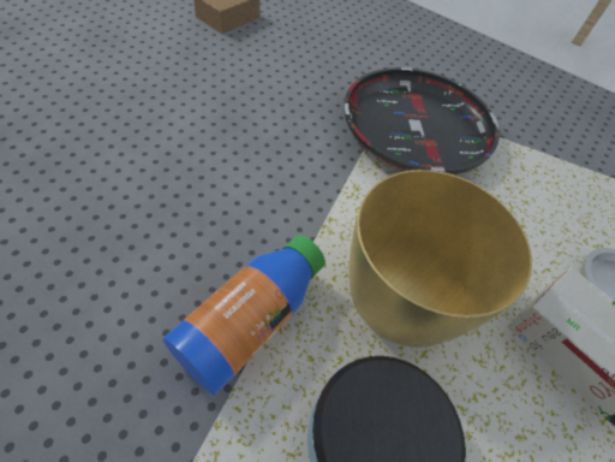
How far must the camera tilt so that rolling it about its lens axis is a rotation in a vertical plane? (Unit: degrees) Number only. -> 54
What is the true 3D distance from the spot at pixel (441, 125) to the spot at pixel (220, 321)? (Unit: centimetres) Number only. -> 31.4
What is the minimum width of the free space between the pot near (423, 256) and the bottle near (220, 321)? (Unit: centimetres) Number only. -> 1.7
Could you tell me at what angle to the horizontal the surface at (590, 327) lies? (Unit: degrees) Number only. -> 0
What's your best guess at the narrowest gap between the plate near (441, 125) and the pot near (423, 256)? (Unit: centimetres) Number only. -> 6.3
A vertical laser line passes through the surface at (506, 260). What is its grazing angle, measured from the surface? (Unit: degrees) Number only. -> 5
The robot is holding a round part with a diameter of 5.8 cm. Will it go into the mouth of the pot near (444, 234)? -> yep
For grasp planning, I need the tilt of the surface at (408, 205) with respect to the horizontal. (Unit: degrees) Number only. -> 83
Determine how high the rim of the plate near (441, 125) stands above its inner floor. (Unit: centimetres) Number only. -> 1.5
